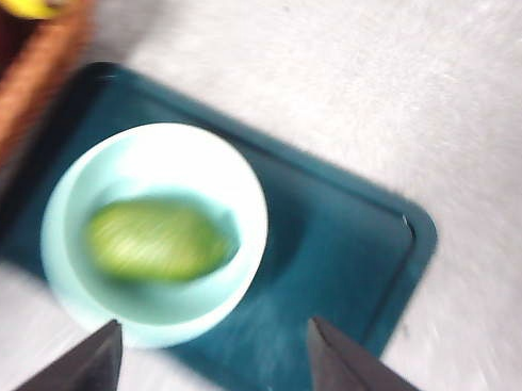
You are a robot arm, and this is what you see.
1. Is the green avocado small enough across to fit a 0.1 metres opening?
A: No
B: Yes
B
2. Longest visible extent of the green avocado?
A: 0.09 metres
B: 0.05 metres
A
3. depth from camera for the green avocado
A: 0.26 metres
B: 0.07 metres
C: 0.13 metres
A
